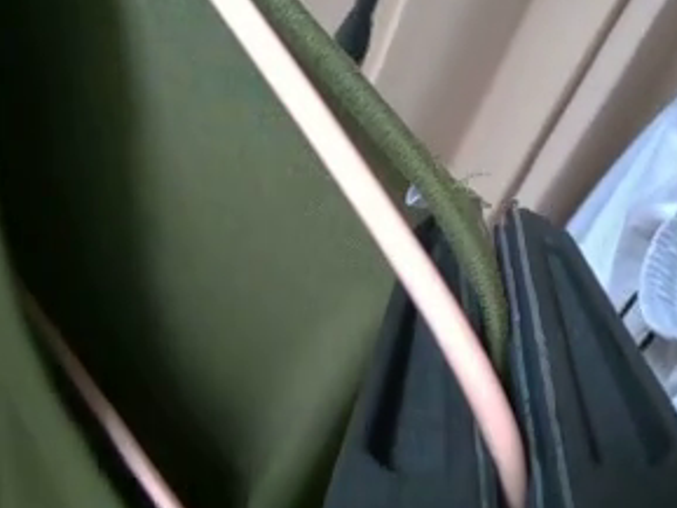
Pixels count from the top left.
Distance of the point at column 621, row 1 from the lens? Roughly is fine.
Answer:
65 cm.
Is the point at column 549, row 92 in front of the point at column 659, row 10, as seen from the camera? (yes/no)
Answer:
No.
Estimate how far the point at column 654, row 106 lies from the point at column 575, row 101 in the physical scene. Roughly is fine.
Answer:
7 cm.
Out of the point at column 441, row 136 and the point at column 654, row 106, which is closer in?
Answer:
The point at column 654, row 106.
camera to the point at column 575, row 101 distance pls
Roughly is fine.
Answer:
71 cm.
